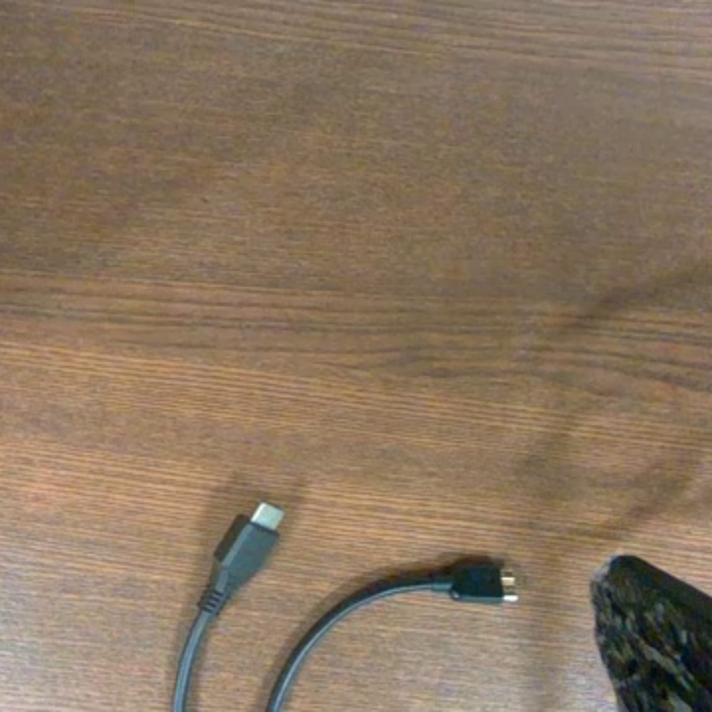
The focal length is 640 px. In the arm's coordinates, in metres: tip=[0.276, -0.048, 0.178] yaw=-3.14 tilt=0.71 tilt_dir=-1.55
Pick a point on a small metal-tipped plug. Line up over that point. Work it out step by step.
Small metal-tipped plug: pixel (481, 582)
Spot straight below the gripper: (306, 543)
Error right in the picture: about 0.073 m
Error up in the picture: about -0.014 m
Picture right, in the arm's axes = (cos(yaw), sin(yaw)) = (cos(-3.14), sin(-3.14)) = (-1.000, -0.002)
Picture up, in the arm's axes = (-sin(yaw), cos(yaw)) = (0.002, -1.000)
Move = error right * picture right + error up * picture up = 0.073 * (-1.000, -0.002) + (-0.014) * (0.002, -1.000) = (-0.073, 0.014) m
Goal = tip + move = (0.276, -0.048) + (-0.073, 0.014) = (0.203, -0.034) m
Length of the move = sqrt((-0.073)^2 + 0.014^2) = 0.074 m
Lined up before the move (within 0.02 m)? 0.074 >= 0.02, so no
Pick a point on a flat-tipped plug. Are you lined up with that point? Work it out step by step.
Flat-tipped plug: pixel (248, 538)
Spot straight below the gripper: (306, 543)
Error right in the picture: about -0.024 m
Error up in the picture: about 0.002 m
Picture right, in the arm's axes = (cos(yaw), sin(yaw)) = (cos(-3.14), sin(-3.14)) = (-1.000, -0.002)
Picture up, in the arm's axes = (-sin(yaw), cos(yaw)) = (0.002, -1.000)
Move = error right * picture right + error up * picture up = -0.024 * (-1.000, -0.002) + 0.002 * (0.002, -1.000) = (0.024, -0.002) m
Goal = tip + move = (0.276, -0.048) + (0.024, -0.002) = (0.300, -0.050) m
Length of the move = sqrt(0.024^2 + (-0.002)^2) = 0.024 m
Lined up (within 0.02 m)? 0.024 >= 0.02, so no
